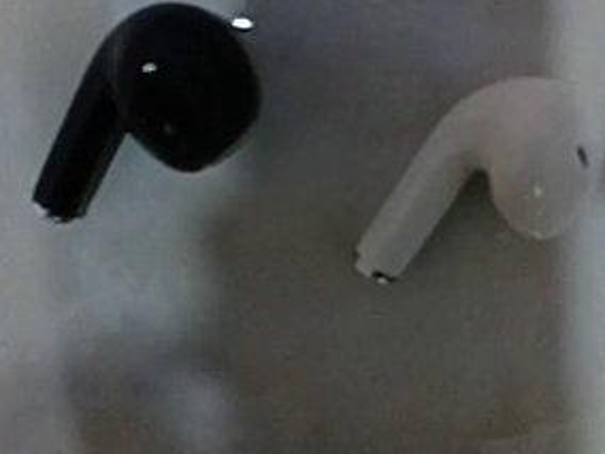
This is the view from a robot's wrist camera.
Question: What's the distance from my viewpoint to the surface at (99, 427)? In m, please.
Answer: About 0.096 m

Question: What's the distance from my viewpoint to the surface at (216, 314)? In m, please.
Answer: About 0.091 m

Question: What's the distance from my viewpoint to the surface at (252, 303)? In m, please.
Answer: About 0.090 m

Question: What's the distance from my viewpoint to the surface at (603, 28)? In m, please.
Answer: About 0.079 m

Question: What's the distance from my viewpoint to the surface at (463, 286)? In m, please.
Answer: About 0.089 m

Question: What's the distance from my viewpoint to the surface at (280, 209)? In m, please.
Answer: About 0.087 m

